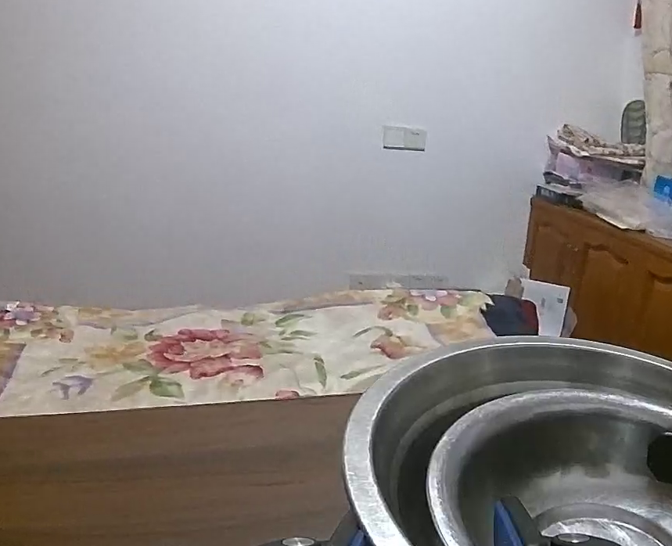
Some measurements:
how far apart the spot at pixel (243, 512) and the spot at pixel (647, 394)
[A] 1.3 ft
[B] 0.6 ft
[C] 0.9 ft
[D] 0.4 ft
[C] 0.9 ft
what depth is the spot at pixel (332, 252) at
[A] 16.6 ft
[B] 24.3 ft
[C] 7.7 ft
[D] 11.3 ft
[C] 7.7 ft
From this vantage point, how far off is the spot at pixel (647, 394)?
[A] 0.7 ft
[B] 1.2 ft
[C] 0.4 ft
[D] 0.2 ft
[A] 0.7 ft
Which is closer: the spot at pixel (448, 220), the spot at pixel (243, 512)?
[A] the spot at pixel (448, 220)
[B] the spot at pixel (243, 512)
[B] the spot at pixel (243, 512)
Guess how far the spot at pixel (629, 75) is from the lens.
[A] 7.7 ft
[B] 15.3 ft
[A] 7.7 ft
how far away is the spot at pixel (573, 71) from the camera in this shot
[A] 7.6 ft
[B] 3.8 ft
[C] 30.7 ft
[D] 15.3 ft
[A] 7.6 ft
Give me the range from the camera to the spot at pixel (453, 132).
[A] 7.6 ft
[B] 16.6 ft
[C] 3.5 ft
[D] 1.6 ft
[A] 7.6 ft
